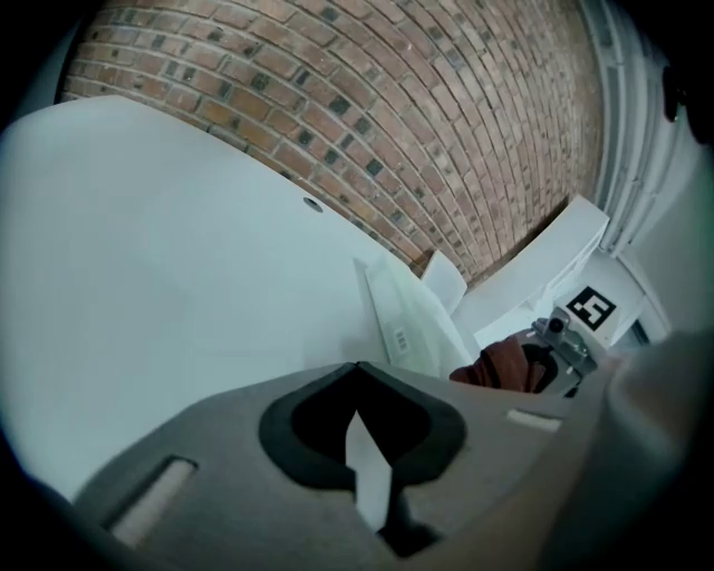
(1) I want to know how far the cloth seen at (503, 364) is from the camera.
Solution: 10.3 cm
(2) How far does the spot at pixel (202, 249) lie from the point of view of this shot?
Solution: 12.6 cm
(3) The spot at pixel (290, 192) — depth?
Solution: 35.0 cm
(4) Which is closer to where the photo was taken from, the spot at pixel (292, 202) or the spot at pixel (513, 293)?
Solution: the spot at pixel (292, 202)
